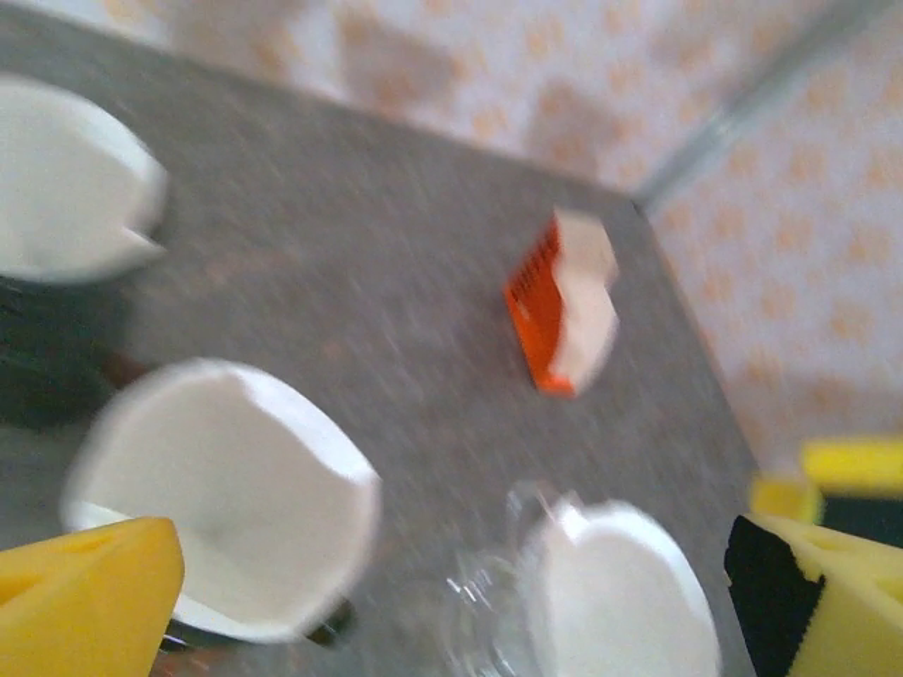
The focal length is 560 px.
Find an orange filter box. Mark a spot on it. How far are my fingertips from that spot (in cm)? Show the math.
Where the fingertips would meet: at (451, 545), depth ≈ 9.4 cm
Orange filter box: at (556, 295), depth ≈ 53.4 cm
Forward = object depth - fingertip depth = 53.4 - 9.4 = 44.0 cm
Right of the fingertips ≈ 10.7 cm
Down from the fingertips ≈ -7.8 cm
Total distance = sqrt(forward^2 + right^2 + down^2) = sqrt(44.0^2 + 10.7^2 + (-7.8)^2) = 45.9 cm
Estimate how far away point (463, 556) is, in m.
0.439
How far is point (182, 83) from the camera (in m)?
0.552
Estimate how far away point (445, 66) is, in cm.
66.0
